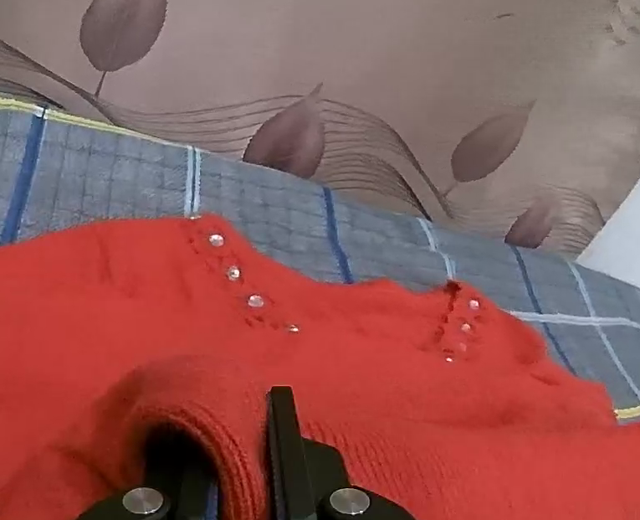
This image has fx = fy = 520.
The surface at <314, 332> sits 10.6 inches from the camera.
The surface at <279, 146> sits 14.8 inches from the camera.
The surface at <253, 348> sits 9.4 inches from the camera.
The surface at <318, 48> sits 12.9 inches from the camera.
